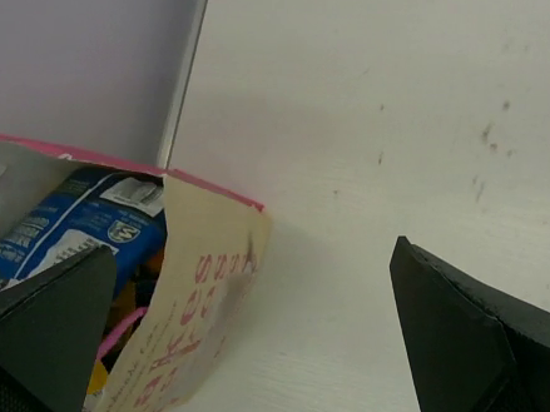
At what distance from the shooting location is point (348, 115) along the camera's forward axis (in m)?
0.47

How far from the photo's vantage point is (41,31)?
0.37 m

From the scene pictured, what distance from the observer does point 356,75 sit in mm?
469

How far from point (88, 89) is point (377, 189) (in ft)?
0.91

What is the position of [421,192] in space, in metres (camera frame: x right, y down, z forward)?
(0.133, -0.013, 0.442)

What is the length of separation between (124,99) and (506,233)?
0.38 metres

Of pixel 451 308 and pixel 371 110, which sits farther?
pixel 371 110

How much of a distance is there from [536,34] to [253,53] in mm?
265

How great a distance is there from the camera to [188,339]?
312mm

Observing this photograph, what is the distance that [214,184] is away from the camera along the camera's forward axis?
500 millimetres

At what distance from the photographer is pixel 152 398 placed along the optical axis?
0.30 meters

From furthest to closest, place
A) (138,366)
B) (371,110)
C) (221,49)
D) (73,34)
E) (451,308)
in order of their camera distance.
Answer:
(221,49), (371,110), (73,34), (138,366), (451,308)

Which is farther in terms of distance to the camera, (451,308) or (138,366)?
(138,366)

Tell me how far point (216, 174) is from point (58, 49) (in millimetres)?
185

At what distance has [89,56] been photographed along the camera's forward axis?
1.393 ft

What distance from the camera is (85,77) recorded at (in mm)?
427

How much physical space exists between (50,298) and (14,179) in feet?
0.74

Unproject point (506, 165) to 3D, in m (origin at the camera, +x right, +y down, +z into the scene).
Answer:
(0.202, -0.035, 0.424)

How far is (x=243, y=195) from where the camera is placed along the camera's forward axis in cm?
49.0

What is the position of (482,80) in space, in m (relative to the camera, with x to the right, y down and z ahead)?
(0.187, -0.113, 0.435)

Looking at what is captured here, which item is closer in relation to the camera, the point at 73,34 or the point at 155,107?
the point at 73,34

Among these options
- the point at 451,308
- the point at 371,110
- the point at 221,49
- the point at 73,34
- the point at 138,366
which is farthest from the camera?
the point at 221,49

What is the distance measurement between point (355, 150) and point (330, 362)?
0.20 m
